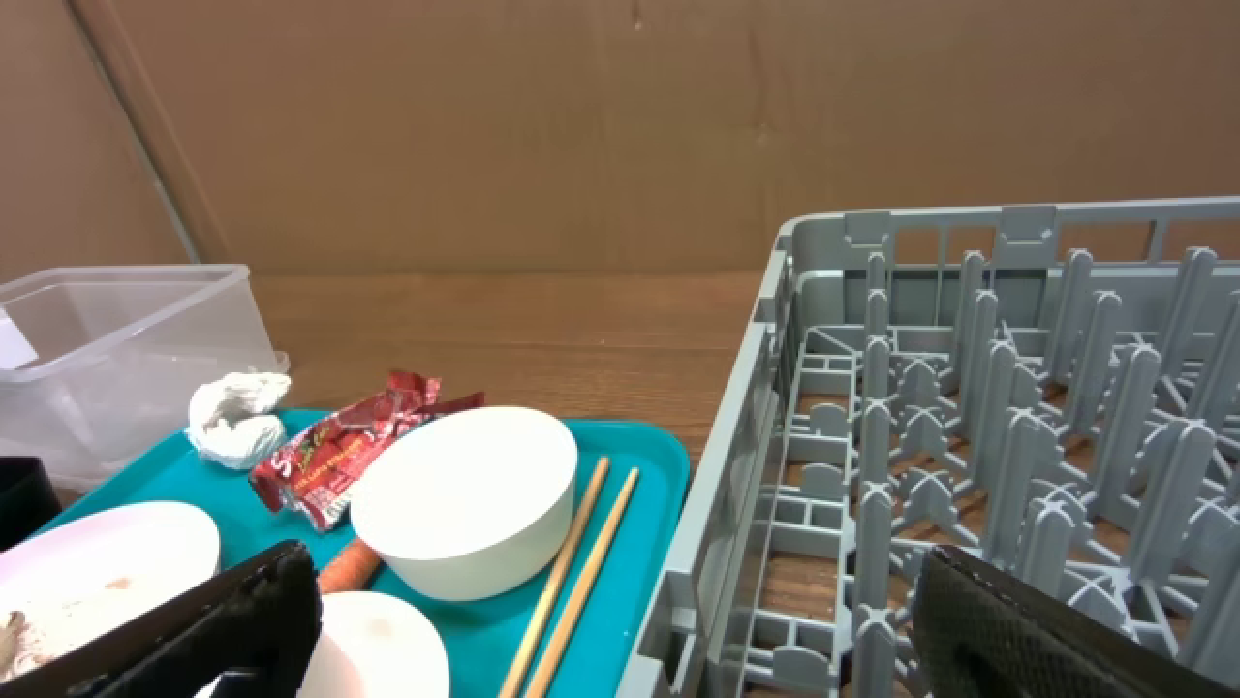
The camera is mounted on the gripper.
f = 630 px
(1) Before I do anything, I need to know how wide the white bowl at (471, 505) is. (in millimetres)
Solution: 114 mm
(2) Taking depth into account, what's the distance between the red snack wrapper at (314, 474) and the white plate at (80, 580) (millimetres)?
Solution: 138 mm
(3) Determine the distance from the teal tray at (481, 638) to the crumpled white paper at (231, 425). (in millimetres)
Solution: 288 mm
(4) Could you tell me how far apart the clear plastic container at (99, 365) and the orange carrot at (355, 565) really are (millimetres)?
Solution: 271 mm
